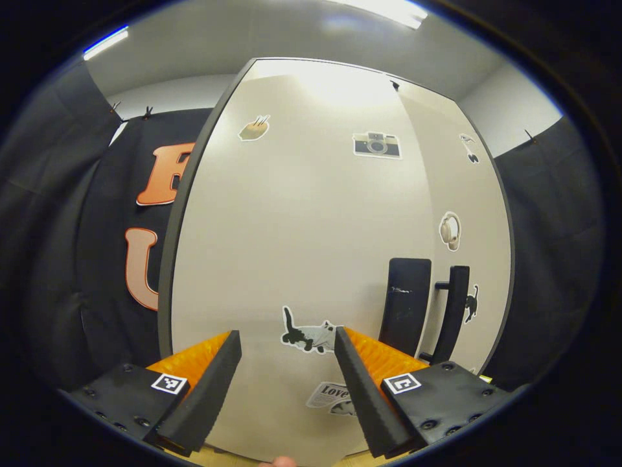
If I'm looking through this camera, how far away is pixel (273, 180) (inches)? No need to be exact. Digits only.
9
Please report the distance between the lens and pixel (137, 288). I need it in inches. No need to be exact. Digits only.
21
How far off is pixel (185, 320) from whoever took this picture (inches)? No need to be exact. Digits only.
7
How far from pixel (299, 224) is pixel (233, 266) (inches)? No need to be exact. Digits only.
3
